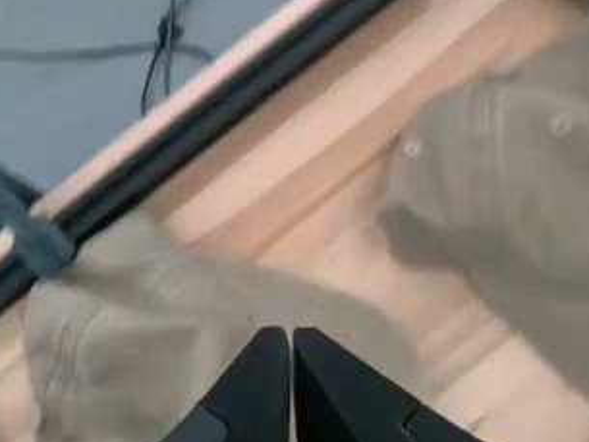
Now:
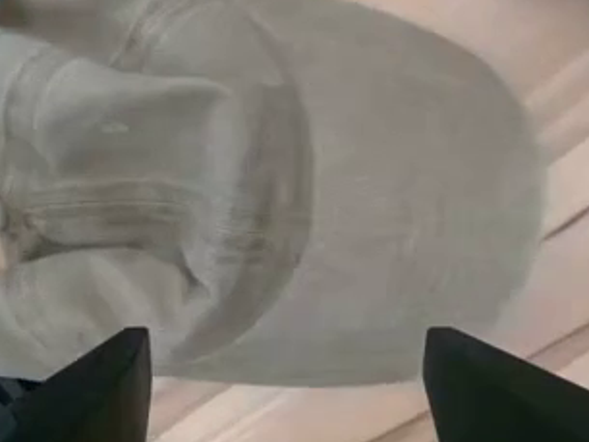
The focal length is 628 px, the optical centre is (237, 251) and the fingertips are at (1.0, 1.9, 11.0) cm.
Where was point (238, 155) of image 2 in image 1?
[209, 372]
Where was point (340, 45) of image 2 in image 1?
[288, 303]
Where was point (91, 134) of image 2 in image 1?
[115, 355]
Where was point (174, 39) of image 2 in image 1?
[176, 296]
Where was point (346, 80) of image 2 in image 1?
[289, 325]
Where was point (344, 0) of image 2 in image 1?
[292, 276]
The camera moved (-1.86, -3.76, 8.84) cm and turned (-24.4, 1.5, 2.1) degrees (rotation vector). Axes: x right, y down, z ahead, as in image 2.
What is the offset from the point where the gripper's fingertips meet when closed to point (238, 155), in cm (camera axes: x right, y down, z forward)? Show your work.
Same point in image 1: (209, 372)
Lens distortion: small
Without the rotation = (209, 372) rotated by (24.4, -1.5, -2.1) degrees = (191, 102)
Shift in y = 102 − 155 = -53 px
Pixels from centre = 102 − 251 = -149 px
Depth = (focal length × move down − pixels from centre × move ahead) ÷ shift = (628 × (-3.76) − (-149) × 8.84) ÷ (-53) = (-2361.28 − (-1317.16)) ÷ (-53) = -1044.12 ÷ (-53) = 19.7 cm
Right of the camera = (x − centre x) × depth ÷ focal length = (238 − 237) × 19.7 ÷ 628 = 0.0 cm
Down from the camera = (y − centre y) × depth ÷ focal length = (155 − 251) × 19.7 ÷ 628 = -3.0 cm
Offset = (right, down, depth) − fingertips = (0.0, -3.0, 19.7) − (1.0, 1.9, 11.0) = (-1.0, -4.9, 8.7) cm
Between the fingers? no
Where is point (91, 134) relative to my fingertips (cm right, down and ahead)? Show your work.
Same point in image 1: (115, 355)
Lens distortion: small
Without the rotation = (115, 355) rotated by (24.4, -1.5, -2.1) degrees = (94, 88)
Shift in y = 88 − 134 = -46 px
Pixels from centre = 88 − 251 = -163 px
Depth = (focal length × move down − pixels from centre × move ahead) ÷ shift = (628 × (-3.76) − (-163) × 8.84) ÷ (-46) = (-2361.28 − (-1440.92)) ÷ (-46) = -920.36 ÷ (-46) = 20.0 cm
Right of the camera = (x − centre x) × depth ÷ focal length = (91 − 237) × 20.0 ÷ 628 = -4.6 cm
Down from the camera = (y − centre y) × depth ÷ focal length = (134 − 251) × 20.0 ÷ 628 = -3.7 cm
Offset = (right, down, depth) − fingertips = (-4.6, -3.7, 20.0) − (1.0, 1.9, 11.0) = (-5.6, -5.6, 9.0) cm
Between the fingers? no
